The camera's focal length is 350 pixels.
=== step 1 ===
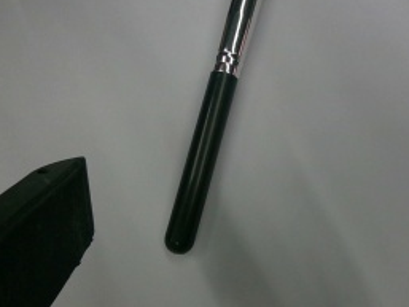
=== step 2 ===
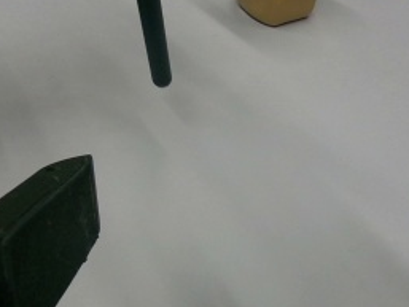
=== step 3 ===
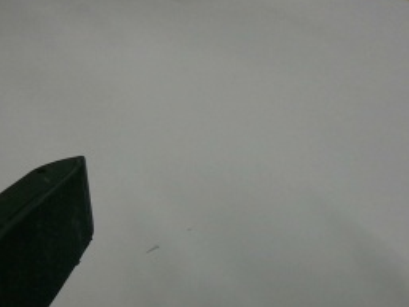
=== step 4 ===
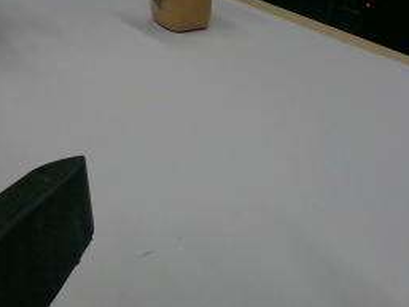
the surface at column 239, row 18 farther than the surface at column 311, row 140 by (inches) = 9.1
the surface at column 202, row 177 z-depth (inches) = 9.0
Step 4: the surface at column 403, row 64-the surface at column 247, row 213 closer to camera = surface at column 247, row 213
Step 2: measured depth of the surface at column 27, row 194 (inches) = 2.9
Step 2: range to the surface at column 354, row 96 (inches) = 9.9
